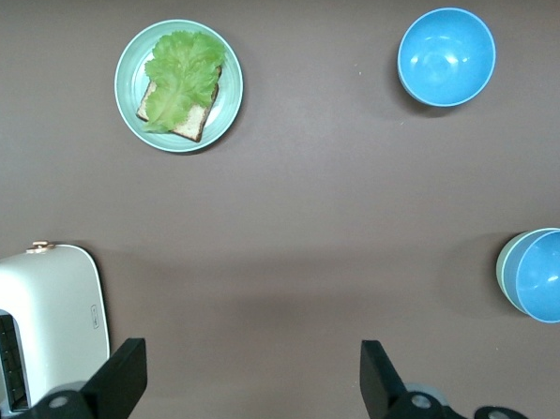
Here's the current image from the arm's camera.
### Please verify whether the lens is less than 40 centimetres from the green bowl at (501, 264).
Nope

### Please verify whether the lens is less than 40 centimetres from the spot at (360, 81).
Nope

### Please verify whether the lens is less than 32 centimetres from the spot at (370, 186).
Nope

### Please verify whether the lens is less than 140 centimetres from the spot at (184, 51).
Yep

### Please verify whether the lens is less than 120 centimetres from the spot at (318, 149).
Yep

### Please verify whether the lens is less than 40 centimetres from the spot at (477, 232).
Nope

